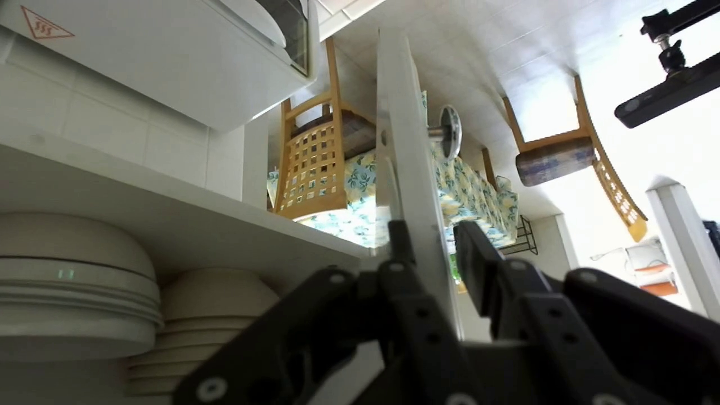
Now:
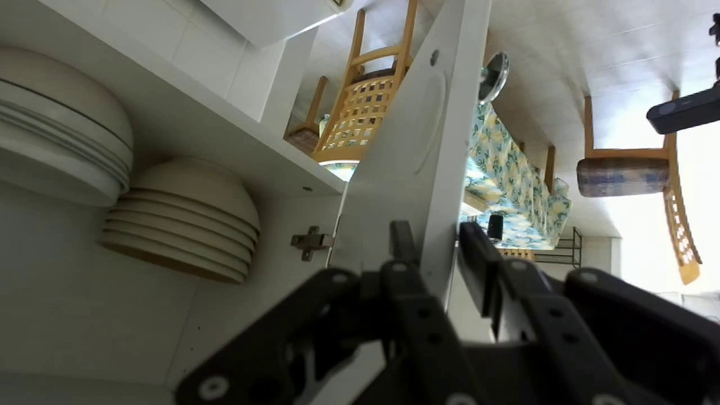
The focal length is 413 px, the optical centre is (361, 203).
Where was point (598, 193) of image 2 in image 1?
[539, 181]
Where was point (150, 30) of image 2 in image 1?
[113, 144]
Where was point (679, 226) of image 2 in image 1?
[617, 191]
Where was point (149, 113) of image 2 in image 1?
[166, 240]
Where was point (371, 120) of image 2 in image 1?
[323, 169]
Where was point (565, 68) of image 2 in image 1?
[480, 78]
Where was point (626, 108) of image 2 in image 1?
[540, 100]
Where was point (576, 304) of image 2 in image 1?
on the gripper
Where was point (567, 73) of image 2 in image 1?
[483, 82]
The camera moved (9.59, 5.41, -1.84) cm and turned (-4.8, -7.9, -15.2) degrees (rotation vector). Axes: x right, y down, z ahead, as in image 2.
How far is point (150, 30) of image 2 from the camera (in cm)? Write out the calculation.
Same point in image 1: (113, 144)
Lens distortion: small
With the camera's turn undone = (113, 144) rotated by (4.8, 7.9, 15.2) degrees = (207, 60)
Shift in x = 207 − 150 = 57 px
Pixels from centre = 207 − 361 = -154 px
Depth = (focal length × move right − pixels from centre × move ahead) ÷ shift = (413 × 9.59 − (-154) × (-1.84)) ÷ 57 = (3960.67 − 283.36) ÷ 57 = 3677.31 ÷ 57 = 64.5 cm
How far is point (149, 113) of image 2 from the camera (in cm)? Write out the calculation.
Same point in image 1: (166, 240)
Lens distortion: small
With the camera's turn undone = (166, 240) rotated by (4.8, 7.9, 15.2) degrees = (233, 162)
Shift in x = 233 − 149 = 84 px
Pixels from centre = 233 − 361 = -128 px
Depth = (focal length × move right − pixels from centre × move ahead) ÷ shift = (413 × 9.59 − (-128) × (-1.84)) ÷ 84 = (3960.67 − 235.52) ÷ 84 = 3725.15 ÷ 84 = 44.3 cm
